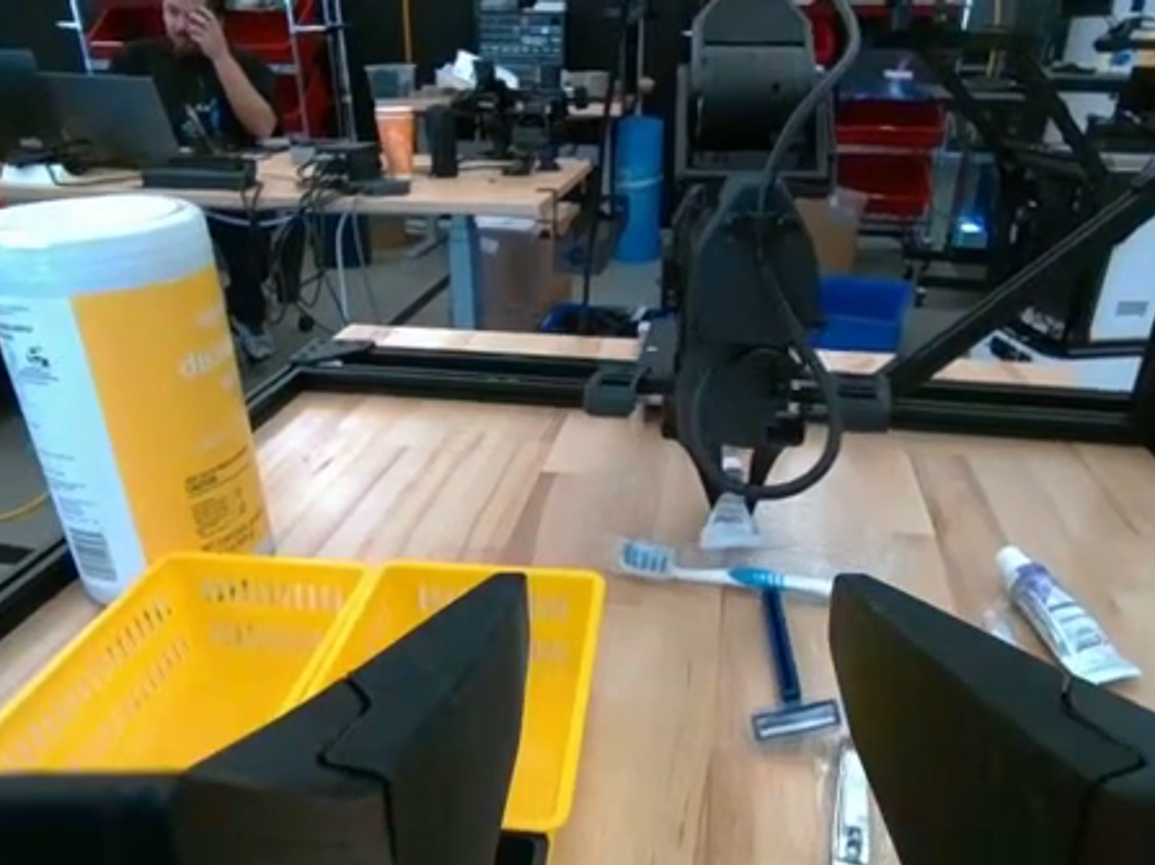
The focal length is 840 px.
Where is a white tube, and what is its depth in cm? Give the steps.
Position in the image: (1071, 631)
Edge pixels: (1001, 550), (1113, 683)
Span in the image = √((1113 − 1001)² + (683 − 550)²) = 174 px
True span ≈ 9.6 cm
Depth = focal length × true span ÷ span in the image = 840 × 9.6 ÷ 174 = 46.3 cm
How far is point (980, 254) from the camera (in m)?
3.590
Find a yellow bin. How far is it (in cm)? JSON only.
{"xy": [414, 590], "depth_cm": 42.2}
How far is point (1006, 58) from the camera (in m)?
2.859
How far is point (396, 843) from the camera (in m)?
0.061
